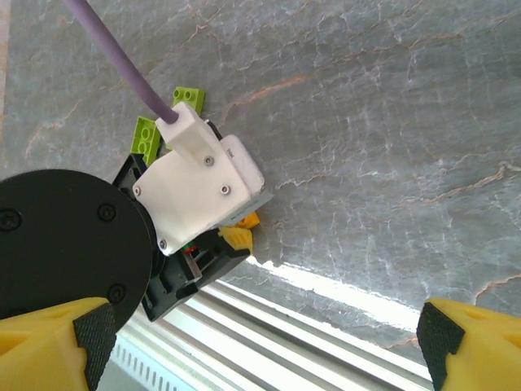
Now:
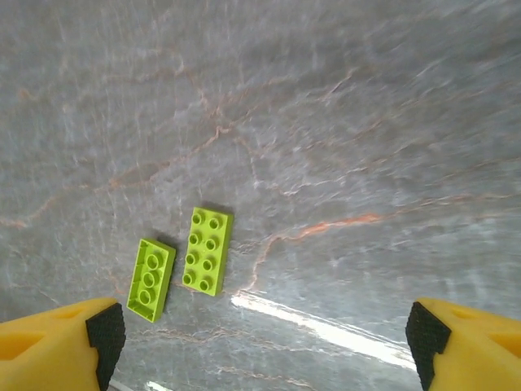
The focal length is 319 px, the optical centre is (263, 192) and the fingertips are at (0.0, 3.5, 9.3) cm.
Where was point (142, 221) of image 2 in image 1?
[141, 107]
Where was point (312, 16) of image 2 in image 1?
out of view
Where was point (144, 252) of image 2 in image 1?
[140, 128]
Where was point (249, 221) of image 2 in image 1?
[215, 94]
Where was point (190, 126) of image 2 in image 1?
[178, 27]
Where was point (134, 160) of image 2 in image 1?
[138, 61]
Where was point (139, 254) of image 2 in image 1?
[136, 128]
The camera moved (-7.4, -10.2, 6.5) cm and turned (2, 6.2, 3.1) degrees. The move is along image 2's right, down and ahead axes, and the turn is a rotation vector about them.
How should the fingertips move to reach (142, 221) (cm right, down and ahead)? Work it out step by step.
In image 1: (141, 107)
Lens distortion: small
Corrected for the turn = (141, 107) rotated by (-2, -6.2, -3.1) degrees = (96, 123)
Parallax in y = 123 - 221 = -98 px
Pixels from centre = 123 - 192 = -69 px
Depth = (focal length * move down - pixels from centre * move ahead) / parallax = (319 * (-10.2) - (-69) * 6.5) / (-98) = (-3253.8 - (-448.5)) / (-98) = -2805.3 / (-98) = 28.6 cm
Right of the camera ~ -11.0 cm
Down from the camera ~ 2.6 cm
Offset = (right, down, depth) - fingertips = (-11.0, 2.6, 28.6) - (0.0, 3.5, 9.3) = (-11.0, -0.9, 19.3) cm
Between the fingers? no
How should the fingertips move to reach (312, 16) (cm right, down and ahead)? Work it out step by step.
In image 1: out of view, so can't triangulate
Depth by eye ~ 21.8 cm
Right of the camera = (x - centre x) * depth / focal length = (312 - 263) * 21.8 / 319 = 3.3 cm
Down from the camera = (y - centre y) * depth / focal length = (16 - 192) * 21.8 / 319 = -12.0 cm
Offset = (right, down, depth) - fingertips = (3.3, -12.0, 21.8) - (0.0, 3.5, 9.3) = (3.3, -15.5, 12.5) cm
Between the fingers? no
